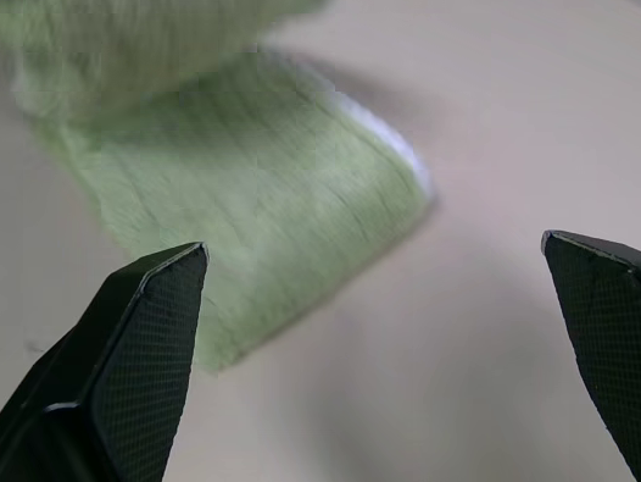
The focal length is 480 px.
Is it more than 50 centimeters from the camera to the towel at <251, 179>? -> no
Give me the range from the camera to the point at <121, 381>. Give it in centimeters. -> approx. 6.5 centimeters
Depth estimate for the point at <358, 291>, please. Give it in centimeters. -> approx. 19.5 centimeters
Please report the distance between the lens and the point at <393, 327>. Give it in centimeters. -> approx. 18.6 centimeters
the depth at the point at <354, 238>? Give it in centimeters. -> approx. 20.8 centimeters
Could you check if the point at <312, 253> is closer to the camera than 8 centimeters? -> no
